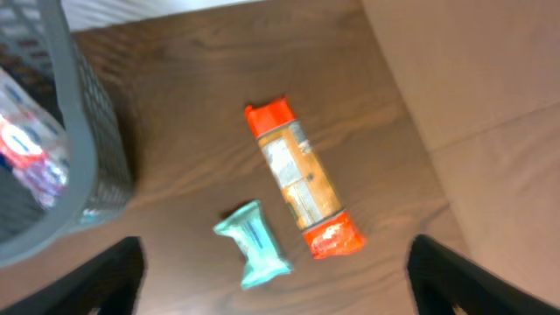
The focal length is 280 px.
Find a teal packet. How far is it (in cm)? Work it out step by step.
Position in the image: (243, 227)
Opposite edges: (234, 212), (268, 280)
Span in pixels = sqrt((268 - 234)**2 + (280 - 212)**2) = 76 px
Real span ~ 12.0 cm
Distance = focal length * real span / span in pixels = 280 * 12.0 / 76 = 44.2 cm
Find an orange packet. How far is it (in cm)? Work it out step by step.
Position in the image: (333, 237)
Opposite edges: (266, 105), (342, 253)
Span in pixels = sqrt((342 - 266)**2 + (253 - 105)**2) = 166 px
Real span ~ 29.2 cm
Distance = focal length * real span / span in pixels = 280 * 29.2 / 166 = 49.3 cm
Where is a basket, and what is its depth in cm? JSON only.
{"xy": [28, 14], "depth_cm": 33.2}
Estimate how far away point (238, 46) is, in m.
0.573
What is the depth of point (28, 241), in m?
0.197
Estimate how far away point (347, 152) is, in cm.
55.9
